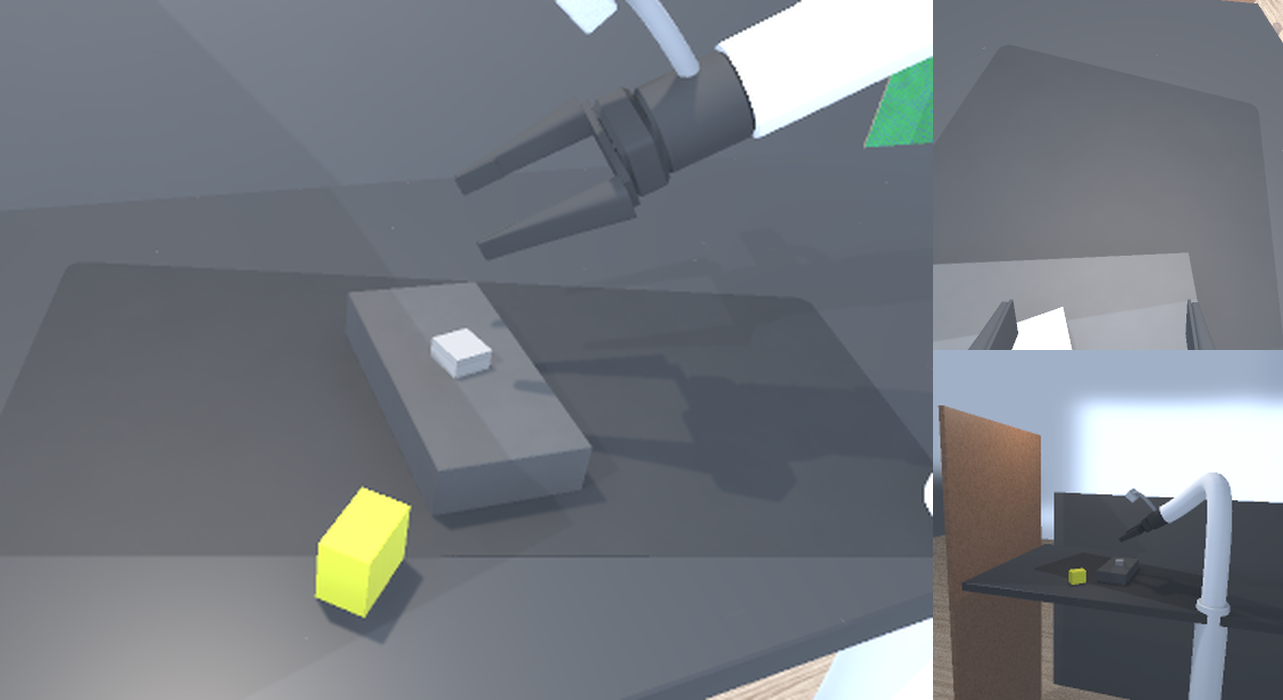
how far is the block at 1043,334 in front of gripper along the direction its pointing about 5 cm
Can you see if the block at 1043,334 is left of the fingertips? yes
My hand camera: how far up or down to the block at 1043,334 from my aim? 6 cm down
